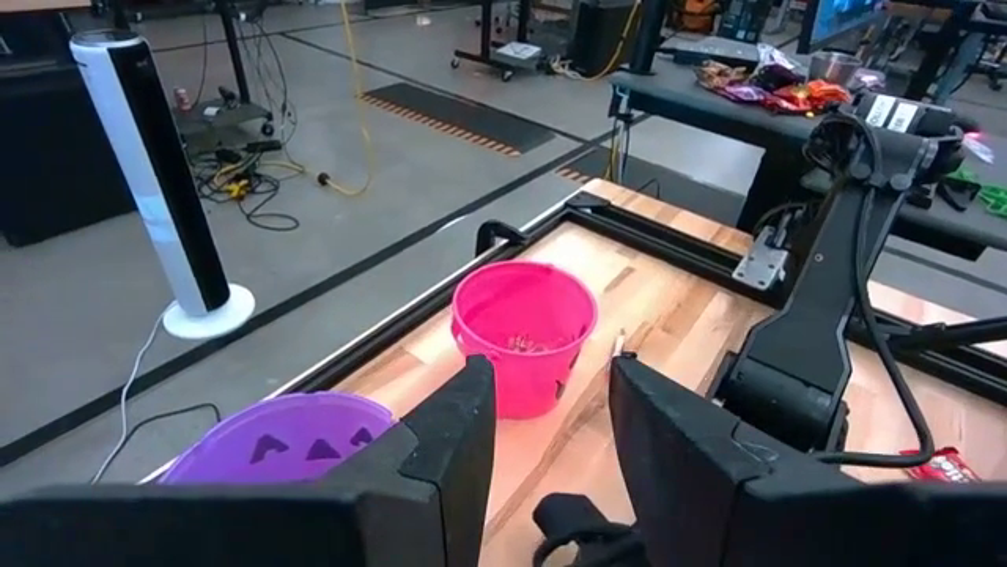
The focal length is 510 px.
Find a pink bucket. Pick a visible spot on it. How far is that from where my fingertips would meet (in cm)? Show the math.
Where the fingertips would meet: pixel (555, 377), depth ≈ 11.0 cm
Pink bucket: pixel (523, 304), depth ≈ 59.4 cm
Forward = object depth − fingertip depth = 59.4 − 11.0 = 48.4 cm
Right of the fingertips ≈ 0.7 cm
Down from the fingertips ≈ 0.0 cm
Distance = √(forward² + right² + down²) = √(48.4² + 0.7² + 0.0²) = 48.4 cm
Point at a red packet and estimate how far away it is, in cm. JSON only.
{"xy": [946, 463], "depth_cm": 51.8}
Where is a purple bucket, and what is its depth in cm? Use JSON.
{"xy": [280, 441], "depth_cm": 39.5}
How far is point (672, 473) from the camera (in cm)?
7.5
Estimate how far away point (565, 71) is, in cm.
449.4
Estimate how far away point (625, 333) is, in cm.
66.1
